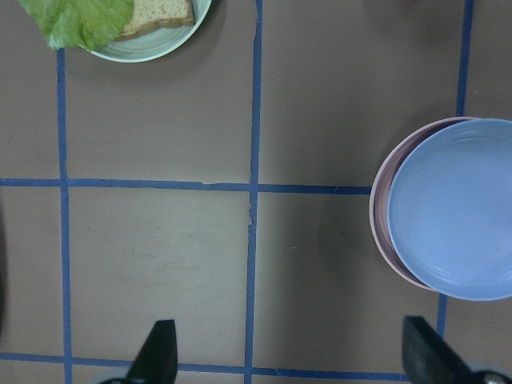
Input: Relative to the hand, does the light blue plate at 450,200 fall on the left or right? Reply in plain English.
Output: The lateral correction needed for the light blue plate at 450,200 is to the right.
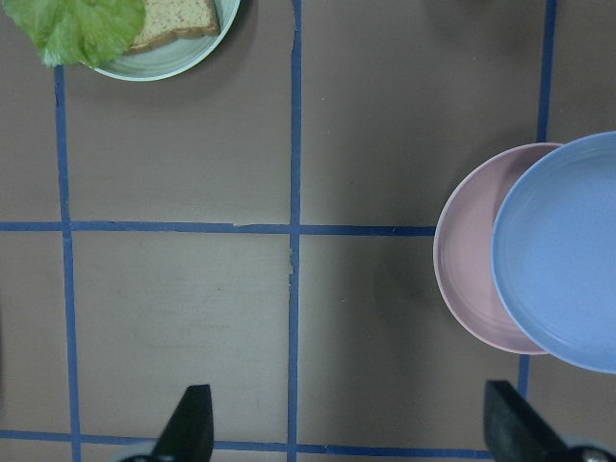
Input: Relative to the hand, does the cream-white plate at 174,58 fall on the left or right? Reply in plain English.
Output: The lateral correction needed for the cream-white plate at 174,58 is to the left.
